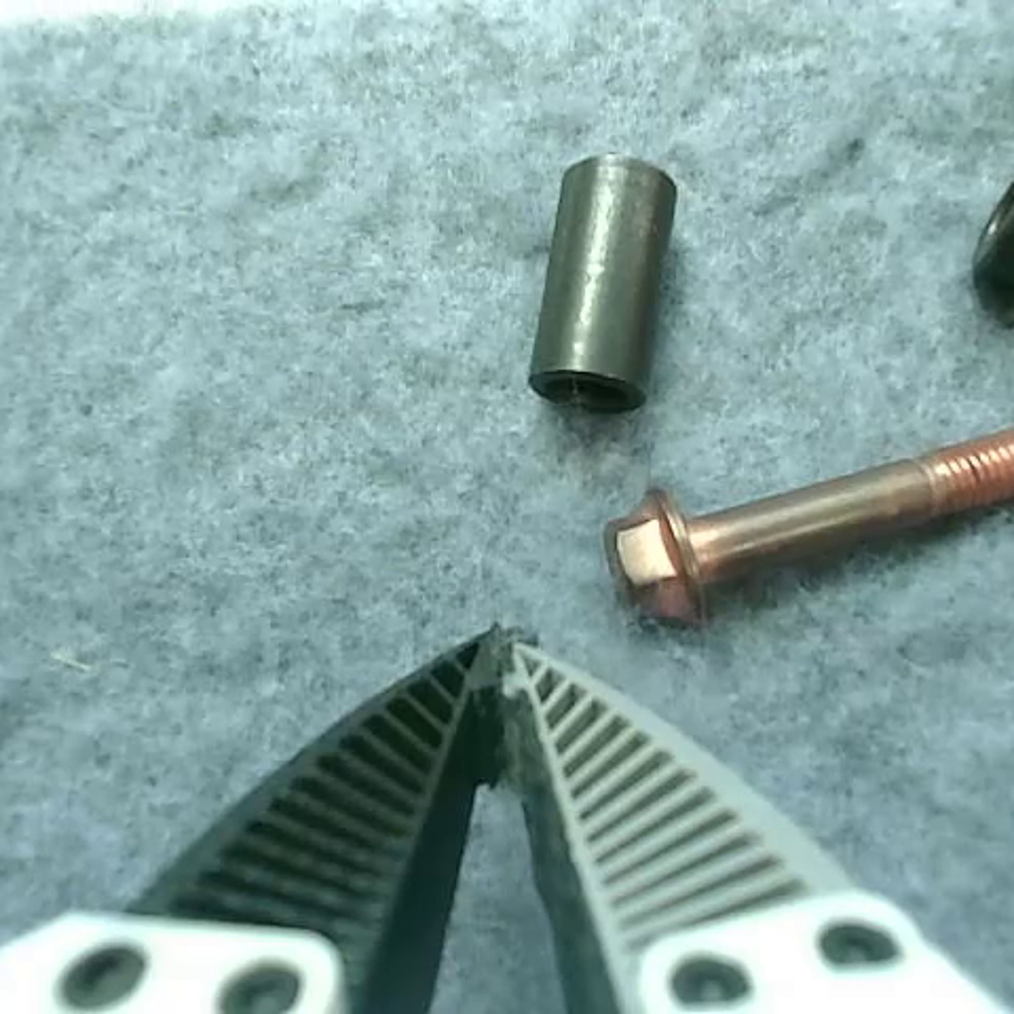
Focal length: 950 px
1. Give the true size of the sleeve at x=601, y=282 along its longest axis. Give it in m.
around 0.04 metres
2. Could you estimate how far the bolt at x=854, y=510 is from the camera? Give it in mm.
around 133 millimetres
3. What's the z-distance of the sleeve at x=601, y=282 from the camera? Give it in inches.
around 5 inches
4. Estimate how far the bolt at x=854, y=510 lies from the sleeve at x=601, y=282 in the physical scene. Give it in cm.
around 5 centimetres
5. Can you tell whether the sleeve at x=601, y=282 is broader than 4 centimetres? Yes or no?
no
